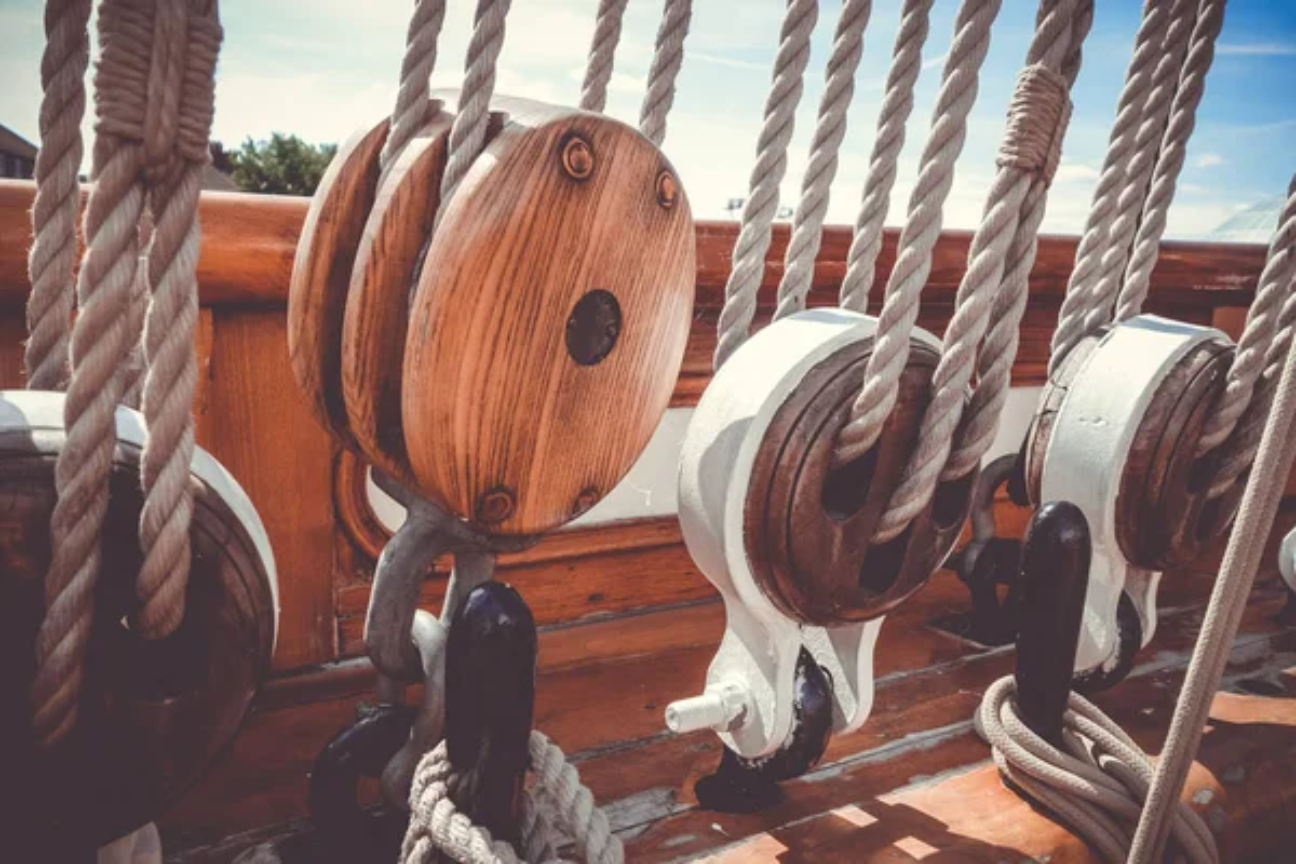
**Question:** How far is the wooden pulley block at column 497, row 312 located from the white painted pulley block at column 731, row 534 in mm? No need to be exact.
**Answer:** 210 millimeters

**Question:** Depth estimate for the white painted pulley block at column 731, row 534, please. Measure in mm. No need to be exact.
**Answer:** 776 millimeters

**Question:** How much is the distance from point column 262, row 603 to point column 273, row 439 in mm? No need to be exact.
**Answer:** 392 millimeters

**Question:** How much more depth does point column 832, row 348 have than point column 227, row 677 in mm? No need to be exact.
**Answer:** 156 millimeters

